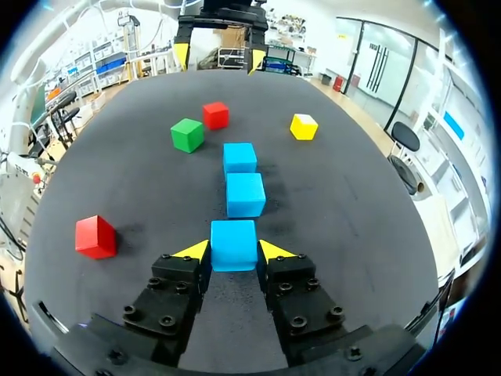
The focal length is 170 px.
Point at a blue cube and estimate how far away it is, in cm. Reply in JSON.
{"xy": [233, 239], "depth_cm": 9.7}
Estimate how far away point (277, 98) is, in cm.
34.2
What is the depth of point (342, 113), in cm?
35.5
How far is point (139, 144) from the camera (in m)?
0.207
